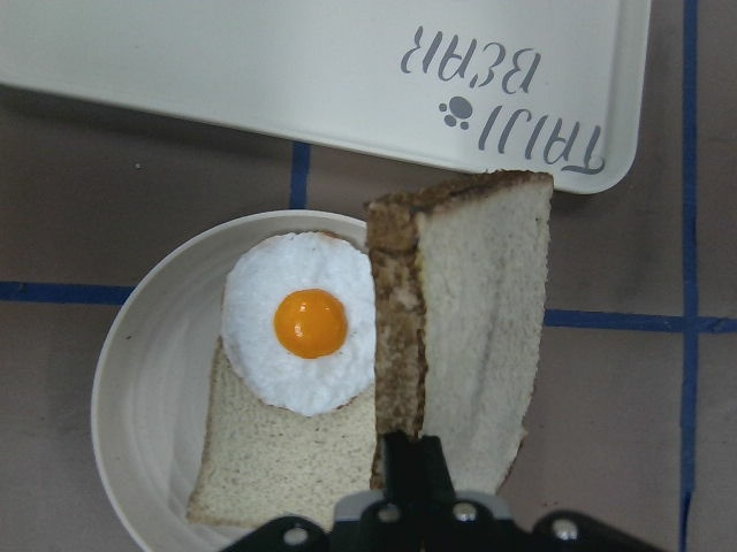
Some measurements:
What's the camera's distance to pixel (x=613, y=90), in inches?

13.0

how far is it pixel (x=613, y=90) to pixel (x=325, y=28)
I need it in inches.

7.1

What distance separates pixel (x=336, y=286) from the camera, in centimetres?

27.2

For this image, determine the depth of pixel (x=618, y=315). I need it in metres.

0.325

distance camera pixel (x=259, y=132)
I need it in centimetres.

29.7

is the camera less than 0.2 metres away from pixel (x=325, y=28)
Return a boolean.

false

